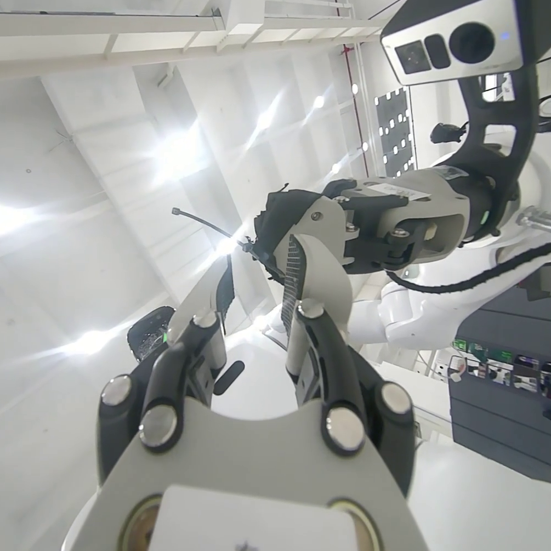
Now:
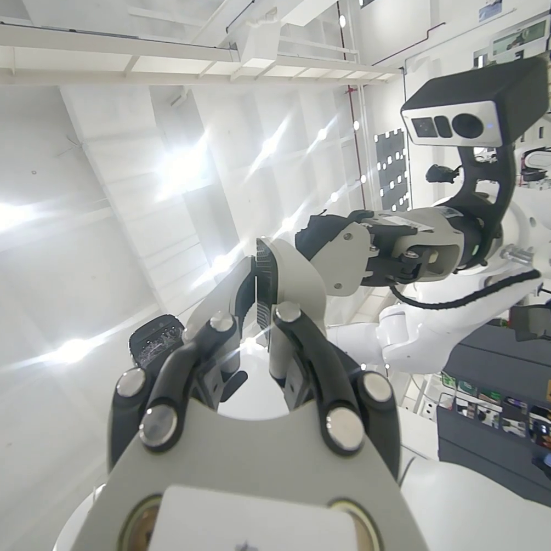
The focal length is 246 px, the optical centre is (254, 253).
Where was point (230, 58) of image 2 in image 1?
[214, 26]
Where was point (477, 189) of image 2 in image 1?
[487, 140]
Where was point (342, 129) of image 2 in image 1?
[340, 94]
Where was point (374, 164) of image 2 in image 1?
[376, 129]
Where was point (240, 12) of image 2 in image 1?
out of view
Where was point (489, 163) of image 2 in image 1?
[502, 102]
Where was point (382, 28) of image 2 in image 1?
out of view
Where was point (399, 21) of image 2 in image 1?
out of view
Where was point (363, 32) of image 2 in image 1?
out of view
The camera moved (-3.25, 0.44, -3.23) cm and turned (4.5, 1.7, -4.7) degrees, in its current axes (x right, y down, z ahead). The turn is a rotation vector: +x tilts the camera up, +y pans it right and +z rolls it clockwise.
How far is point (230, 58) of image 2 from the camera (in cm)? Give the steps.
In image 1: (214, 26)
Lens distortion: small
Corrected for the turn = (214, 26) rotated by (-4.5, -1.7, 4.7) degrees = (226, 56)
Parallax in x = 226 - 230 = -4 px, too small to triangulate
Depth ~ 263.5 cm
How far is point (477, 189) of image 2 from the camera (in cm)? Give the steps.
In image 1: (487, 140)
Lens distortion: small
Corrected for the turn = (487, 140) rotated by (-4.5, -1.7, 4.7) degrees = (474, 183)
Parallax in y = 183 - 189 = -6 px, too small to triangulate
Depth ~ 20.2 cm
